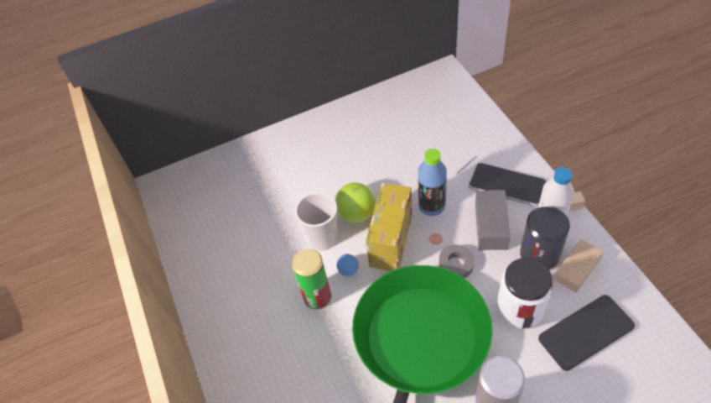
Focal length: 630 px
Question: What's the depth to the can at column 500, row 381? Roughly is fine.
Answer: 94 centimeters

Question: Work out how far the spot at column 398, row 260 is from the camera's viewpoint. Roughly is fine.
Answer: 118 centimeters

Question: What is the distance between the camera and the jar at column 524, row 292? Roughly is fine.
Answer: 103 centimeters

